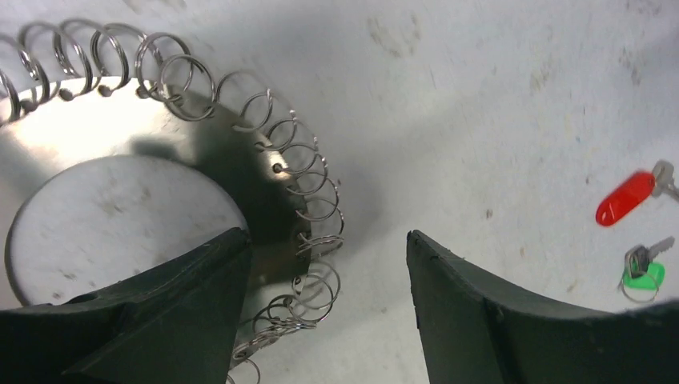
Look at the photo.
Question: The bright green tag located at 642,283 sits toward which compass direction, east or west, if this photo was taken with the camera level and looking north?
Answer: east

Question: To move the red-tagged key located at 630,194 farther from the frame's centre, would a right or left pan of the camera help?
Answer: left

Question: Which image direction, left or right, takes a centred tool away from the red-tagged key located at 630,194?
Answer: left

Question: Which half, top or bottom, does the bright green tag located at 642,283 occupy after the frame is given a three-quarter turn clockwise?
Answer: top

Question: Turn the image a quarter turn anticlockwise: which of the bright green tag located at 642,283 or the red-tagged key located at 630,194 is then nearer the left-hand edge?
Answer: the red-tagged key

